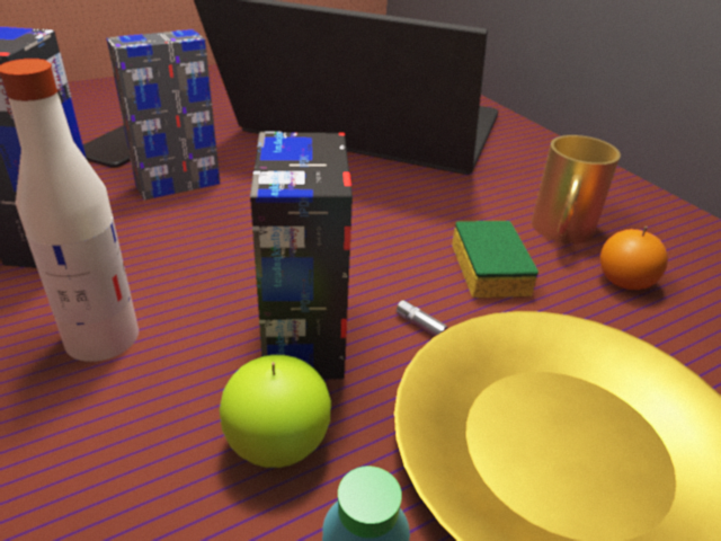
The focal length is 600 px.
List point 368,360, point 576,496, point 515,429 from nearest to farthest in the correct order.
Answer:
point 576,496, point 515,429, point 368,360

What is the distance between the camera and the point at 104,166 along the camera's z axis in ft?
2.510

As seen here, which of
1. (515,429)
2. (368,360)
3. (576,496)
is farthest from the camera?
(368,360)

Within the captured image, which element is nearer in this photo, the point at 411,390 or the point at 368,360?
the point at 411,390

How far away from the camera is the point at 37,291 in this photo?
55.8 centimetres

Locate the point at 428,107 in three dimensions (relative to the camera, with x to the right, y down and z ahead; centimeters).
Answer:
(8.2, -19.5, 71.4)

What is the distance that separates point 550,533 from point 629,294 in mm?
298

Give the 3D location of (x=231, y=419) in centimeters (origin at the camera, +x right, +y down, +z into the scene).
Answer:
(-8.3, 9.6, 38.4)

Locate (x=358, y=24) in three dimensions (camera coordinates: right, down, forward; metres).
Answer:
(-0.002, -0.267, 0.646)

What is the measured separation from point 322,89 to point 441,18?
1.480 feet

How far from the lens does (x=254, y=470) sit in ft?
1.357

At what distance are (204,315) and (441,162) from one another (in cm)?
39.5

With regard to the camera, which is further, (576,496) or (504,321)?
(504,321)

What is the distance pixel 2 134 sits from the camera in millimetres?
502

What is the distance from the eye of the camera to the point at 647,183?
79.7cm

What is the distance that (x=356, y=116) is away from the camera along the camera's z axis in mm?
768

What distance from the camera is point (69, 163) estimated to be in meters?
0.406

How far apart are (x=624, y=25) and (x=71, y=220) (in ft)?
2.322

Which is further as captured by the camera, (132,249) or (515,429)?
(132,249)

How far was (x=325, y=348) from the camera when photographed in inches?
18.26

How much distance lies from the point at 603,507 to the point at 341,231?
25.4 centimetres

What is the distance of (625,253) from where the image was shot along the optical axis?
572 mm
